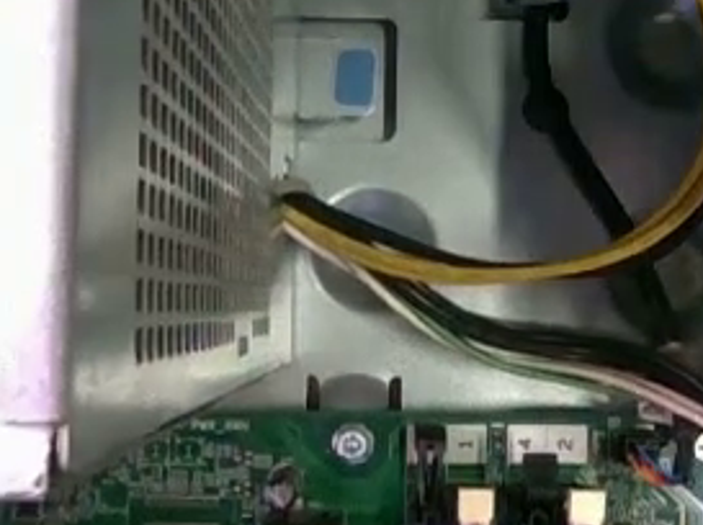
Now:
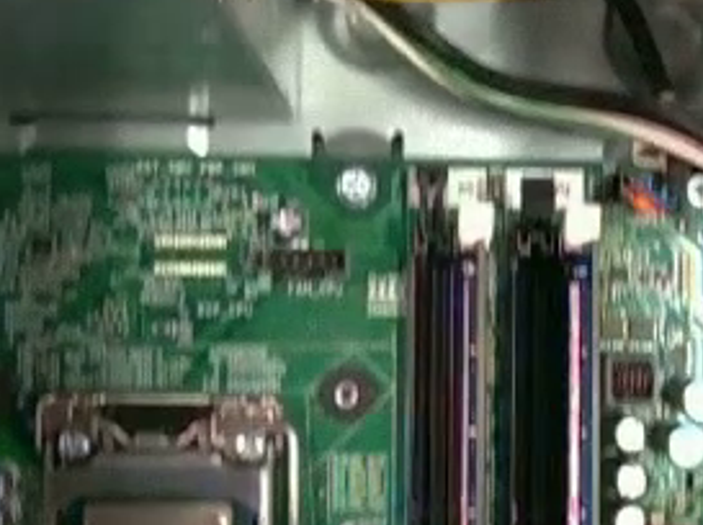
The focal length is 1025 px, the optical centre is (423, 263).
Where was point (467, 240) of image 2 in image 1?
[467, 520]
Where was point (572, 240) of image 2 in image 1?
[576, 521]
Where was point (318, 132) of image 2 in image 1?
[313, 379]
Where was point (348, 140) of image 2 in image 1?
[344, 387]
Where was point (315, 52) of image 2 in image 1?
[309, 293]
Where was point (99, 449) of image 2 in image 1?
out of view
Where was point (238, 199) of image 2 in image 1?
[230, 457]
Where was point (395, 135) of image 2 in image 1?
[392, 380]
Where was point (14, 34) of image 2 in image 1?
out of view
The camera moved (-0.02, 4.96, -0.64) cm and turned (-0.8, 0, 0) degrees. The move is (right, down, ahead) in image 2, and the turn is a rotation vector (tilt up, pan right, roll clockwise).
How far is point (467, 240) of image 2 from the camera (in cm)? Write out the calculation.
Same point in image 1: (467, 520)
Lens distortion: small
Without the rotation = (467, 520) rotated by (0.8, 0, 0) degrees = (467, 505)
Disparity in y = 505 − 240 = 265 px
Pixels from centre = 505 − 263 = 242 px
Depth = (focal length × move down − pixels from centre × move ahead) ÷ disparity = (1025 × 4.96 − 242 × (-0.64)) ÷ 265 = (5084 − (-154.88)) ÷ 265 = 5238.88 ÷ 265 = 19.8 cm
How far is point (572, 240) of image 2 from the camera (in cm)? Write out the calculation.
Same point in image 1: (576, 521)
Lens distortion: small
Without the rotation = (576, 521) rotated by (0.8, 0, 0) degrees = (575, 506)
Disparity in y = 506 − 240 = 266 px
Pixels from centre = 506 − 263 = 243 px
Depth = (focal length × move down − pixels from centre × move ahead) ÷ disparity = (1025 × 4.96 − 243 × (-0.64)) ÷ 266 = (5084 − (-155.52)) ÷ 266 = 5239.52 ÷ 266 = 19.7 cm
